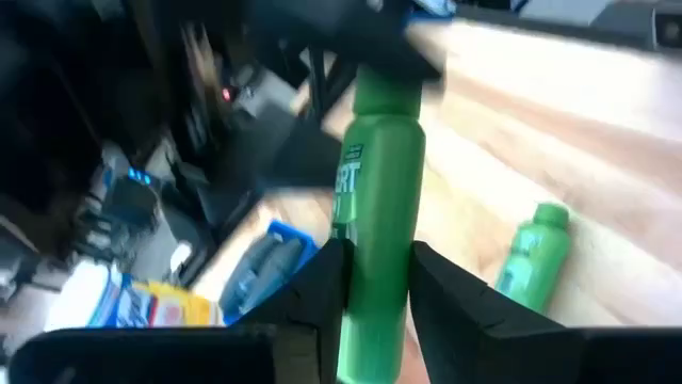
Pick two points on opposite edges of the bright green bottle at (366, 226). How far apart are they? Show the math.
Physical size ≈ 2.4 cm
Opposite edges: (333, 222), (413, 232)
Apparent size = √((413 − 333)² + (232 − 222)²) = 81 px
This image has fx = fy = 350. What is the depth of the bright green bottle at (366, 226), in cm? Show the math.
Distance = focal length × physical size ÷ apparent size = 350 × 2.4 ÷ 81 = 10.4 cm
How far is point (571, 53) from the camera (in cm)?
35.5
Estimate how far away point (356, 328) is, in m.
0.099
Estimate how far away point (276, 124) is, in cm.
14.2
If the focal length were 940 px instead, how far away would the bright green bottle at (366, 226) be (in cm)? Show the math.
Distance = focal length × physical size ÷ apparent size = 940 × 2.4 ÷ 81 = 27.9 cm
